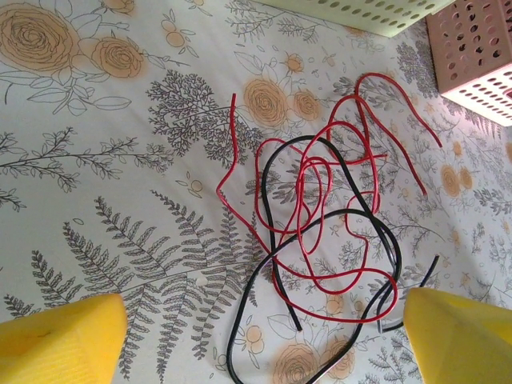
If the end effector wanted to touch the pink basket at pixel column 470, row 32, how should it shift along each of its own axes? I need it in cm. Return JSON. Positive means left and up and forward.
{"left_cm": -24.7, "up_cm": 8.3, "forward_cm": 34.3}

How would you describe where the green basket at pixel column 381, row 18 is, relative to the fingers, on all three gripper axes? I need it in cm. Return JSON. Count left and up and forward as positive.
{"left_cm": -12.1, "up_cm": 9.4, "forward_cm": 28.8}

